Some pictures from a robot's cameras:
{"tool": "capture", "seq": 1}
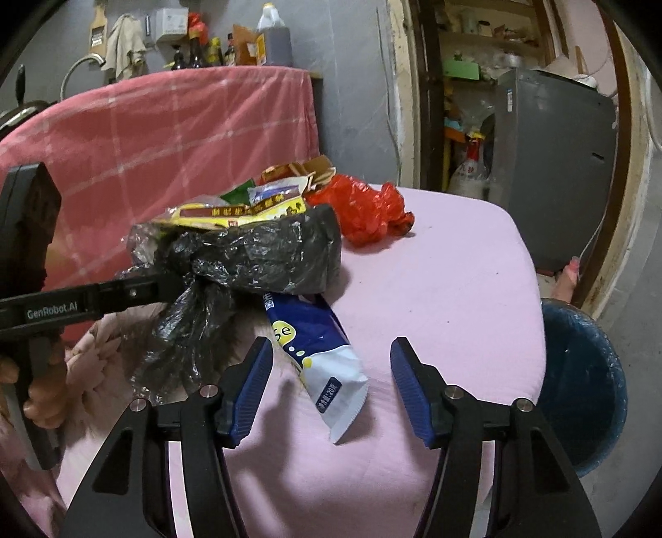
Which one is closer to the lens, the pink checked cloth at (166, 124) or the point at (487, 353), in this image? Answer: the point at (487, 353)
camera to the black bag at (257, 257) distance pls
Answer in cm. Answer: 14.8 centimetres
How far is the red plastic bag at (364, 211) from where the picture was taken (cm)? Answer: 21.0 centimetres
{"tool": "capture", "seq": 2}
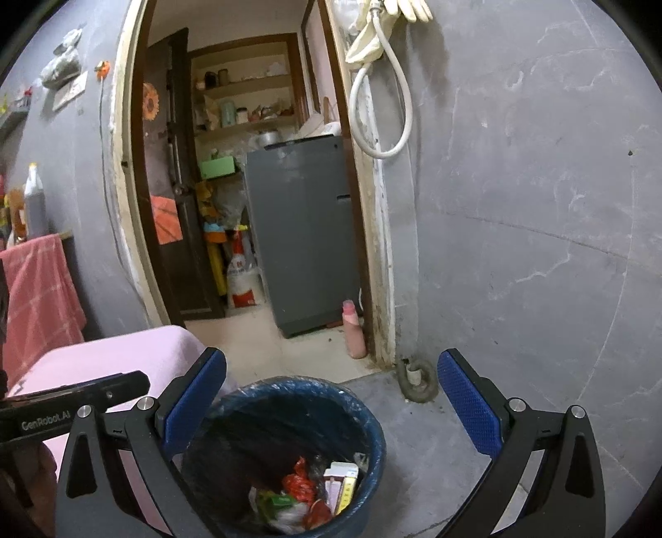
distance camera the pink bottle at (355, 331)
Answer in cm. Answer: 94.2 centimetres
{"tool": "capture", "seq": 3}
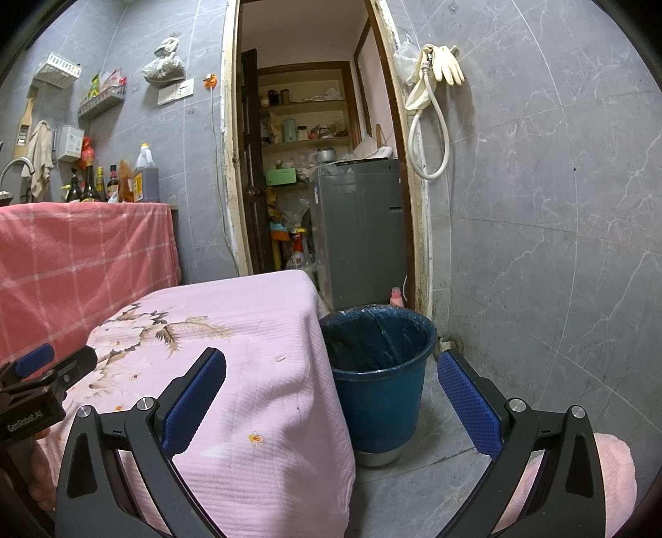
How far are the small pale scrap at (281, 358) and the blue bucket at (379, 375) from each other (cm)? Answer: 16.8 centimetres
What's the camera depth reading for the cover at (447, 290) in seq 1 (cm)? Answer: 17.5 centimetres
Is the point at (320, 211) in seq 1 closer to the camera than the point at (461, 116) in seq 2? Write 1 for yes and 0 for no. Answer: 1
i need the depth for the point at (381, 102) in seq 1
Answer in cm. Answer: 53.4 centimetres
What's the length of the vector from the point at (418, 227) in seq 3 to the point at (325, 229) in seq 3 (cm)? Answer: 49.0 centimetres
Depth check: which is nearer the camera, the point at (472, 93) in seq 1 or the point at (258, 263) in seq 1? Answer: the point at (258, 263) in seq 1
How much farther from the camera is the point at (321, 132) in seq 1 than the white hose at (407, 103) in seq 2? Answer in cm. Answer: 15.4 centimetres
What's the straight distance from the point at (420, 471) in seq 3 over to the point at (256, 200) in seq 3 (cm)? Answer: 166.6 centimetres
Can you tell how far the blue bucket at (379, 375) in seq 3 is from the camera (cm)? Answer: 37.2 centimetres
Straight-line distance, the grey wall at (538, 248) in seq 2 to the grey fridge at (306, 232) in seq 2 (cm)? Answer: 85.8 centimetres
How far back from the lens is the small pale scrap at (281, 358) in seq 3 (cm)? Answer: 28.9 centimetres
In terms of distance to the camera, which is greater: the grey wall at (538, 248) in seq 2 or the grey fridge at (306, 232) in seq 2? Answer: the grey fridge
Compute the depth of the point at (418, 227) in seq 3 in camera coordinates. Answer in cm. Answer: 96.6 centimetres
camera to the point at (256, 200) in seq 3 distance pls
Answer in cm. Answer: 159.5 centimetres
